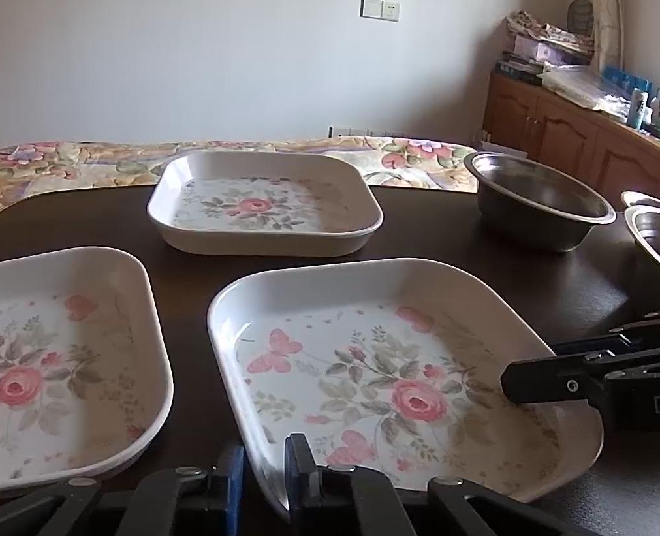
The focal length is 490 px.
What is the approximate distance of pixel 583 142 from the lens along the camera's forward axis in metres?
1.580

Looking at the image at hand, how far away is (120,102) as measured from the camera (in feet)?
5.845

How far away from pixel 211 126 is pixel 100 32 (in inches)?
24.58

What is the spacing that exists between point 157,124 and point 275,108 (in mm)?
493

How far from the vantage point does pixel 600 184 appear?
1.514 meters

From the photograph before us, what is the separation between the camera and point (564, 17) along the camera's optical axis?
1.986 meters

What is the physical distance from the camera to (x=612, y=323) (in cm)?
27.3

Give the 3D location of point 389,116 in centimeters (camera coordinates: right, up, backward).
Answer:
(27.5, 68.1, -211.1)

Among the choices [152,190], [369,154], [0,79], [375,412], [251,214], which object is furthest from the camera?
[0,79]

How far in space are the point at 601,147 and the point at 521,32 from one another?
0.722 metres

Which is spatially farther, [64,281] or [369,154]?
[369,154]

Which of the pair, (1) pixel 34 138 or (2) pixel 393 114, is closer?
(1) pixel 34 138

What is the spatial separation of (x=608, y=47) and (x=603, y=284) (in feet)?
6.360

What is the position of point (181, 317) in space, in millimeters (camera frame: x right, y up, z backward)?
(-71, -23, -228)

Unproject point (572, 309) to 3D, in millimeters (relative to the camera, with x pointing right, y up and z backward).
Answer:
(153, -21, -281)

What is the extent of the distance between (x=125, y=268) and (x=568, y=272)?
29.0 cm

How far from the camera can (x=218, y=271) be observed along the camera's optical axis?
0.870 feet

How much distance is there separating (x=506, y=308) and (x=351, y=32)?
1954 millimetres

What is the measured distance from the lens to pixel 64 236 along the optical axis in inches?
11.28

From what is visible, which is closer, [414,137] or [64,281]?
[64,281]

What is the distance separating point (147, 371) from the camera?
184 millimetres

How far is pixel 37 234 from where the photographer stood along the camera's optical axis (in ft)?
0.939

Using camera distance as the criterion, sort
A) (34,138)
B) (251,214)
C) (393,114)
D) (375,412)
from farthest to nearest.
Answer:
1. (393,114)
2. (34,138)
3. (251,214)
4. (375,412)
